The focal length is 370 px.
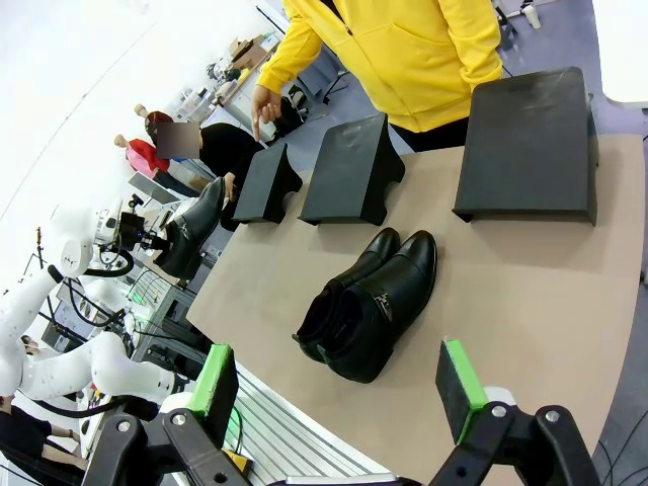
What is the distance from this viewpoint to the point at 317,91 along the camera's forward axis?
13.722 ft

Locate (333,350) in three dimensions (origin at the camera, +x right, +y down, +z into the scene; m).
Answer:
(0.013, 0.149, 0.531)

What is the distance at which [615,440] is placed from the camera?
0.76 meters

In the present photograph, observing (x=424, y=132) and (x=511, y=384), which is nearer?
(x=511, y=384)

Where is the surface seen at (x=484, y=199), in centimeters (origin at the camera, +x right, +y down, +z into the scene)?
(23.5, -7.4, 50.2)

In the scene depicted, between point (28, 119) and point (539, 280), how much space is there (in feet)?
17.52

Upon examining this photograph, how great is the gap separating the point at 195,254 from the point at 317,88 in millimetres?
3855

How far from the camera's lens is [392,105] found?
2.948 feet

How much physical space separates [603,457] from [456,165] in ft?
3.28

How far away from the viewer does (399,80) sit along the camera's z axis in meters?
0.79

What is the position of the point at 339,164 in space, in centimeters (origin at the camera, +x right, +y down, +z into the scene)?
(3.3, -19.3, 80.9)

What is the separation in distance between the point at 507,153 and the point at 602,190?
0.528 ft

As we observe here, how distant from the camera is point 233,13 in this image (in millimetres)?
4473

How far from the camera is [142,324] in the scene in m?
1.88

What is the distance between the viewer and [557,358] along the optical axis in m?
0.37

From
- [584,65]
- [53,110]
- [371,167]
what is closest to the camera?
[371,167]

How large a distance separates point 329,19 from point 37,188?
15.638 feet

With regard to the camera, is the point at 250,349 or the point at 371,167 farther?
the point at 250,349

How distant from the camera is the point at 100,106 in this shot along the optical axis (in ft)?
12.84

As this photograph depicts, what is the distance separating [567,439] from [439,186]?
0.66 m

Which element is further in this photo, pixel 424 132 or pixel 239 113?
pixel 239 113

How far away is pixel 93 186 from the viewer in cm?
411.4

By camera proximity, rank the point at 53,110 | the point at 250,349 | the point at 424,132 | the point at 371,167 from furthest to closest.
the point at 53,110 → the point at 424,132 → the point at 250,349 → the point at 371,167
